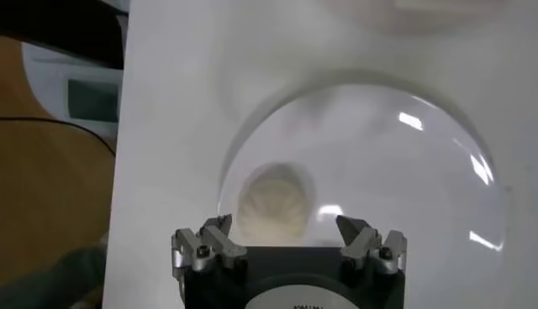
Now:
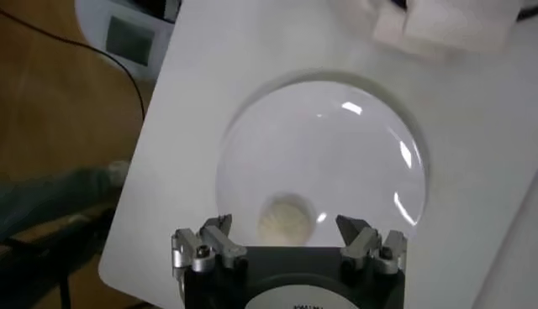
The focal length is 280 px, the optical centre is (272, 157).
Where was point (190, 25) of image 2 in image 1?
[144, 61]
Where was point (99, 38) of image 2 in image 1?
[60, 105]
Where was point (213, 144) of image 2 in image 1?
[208, 201]
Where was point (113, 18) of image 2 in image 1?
[70, 81]
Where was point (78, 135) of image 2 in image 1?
[61, 213]
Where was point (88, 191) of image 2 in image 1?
[82, 274]
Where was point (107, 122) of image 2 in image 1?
[89, 191]
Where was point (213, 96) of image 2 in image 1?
[192, 141]
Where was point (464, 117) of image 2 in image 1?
[514, 88]
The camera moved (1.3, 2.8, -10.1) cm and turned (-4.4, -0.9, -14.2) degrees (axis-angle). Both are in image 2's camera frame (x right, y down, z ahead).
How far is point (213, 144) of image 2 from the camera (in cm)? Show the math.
Same point in image 1: (208, 201)
Lens distortion: small
Corrected for the turn = (208, 201) rotated by (4.4, 0.9, 14.2) degrees = (207, 163)
Parallax in y = 163 - 144 = 19 px
Pixels from centre = 163 - 157 = 6 px
Depth = (focal length · move down - pixels from centre · move ahead) / parallax = (280 · 2.8 - 6 · (-10.1)) / 19 = (784 - (-60.6)) / 19 = 844.6 / 19 = 44.5 cm
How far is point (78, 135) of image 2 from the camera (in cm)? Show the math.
Same point in image 1: (61, 213)
Lens distortion: small
Corrected for the turn = (61, 213) rotated by (4.4, 0.9, 14.2) degrees = (64, 139)
Parallax in x = 64 - 78 = -14 px
Pixels from centre = 64 - 272 = -208 px
Depth = (focal length · move right - pixels from centre · move ahead) / parallax = (280 · 1.3 - (-208) · (-10.1)) / (-14) = (364 - 2100.8) / (-14) = -1736.8 / (-14) = 124.1 cm
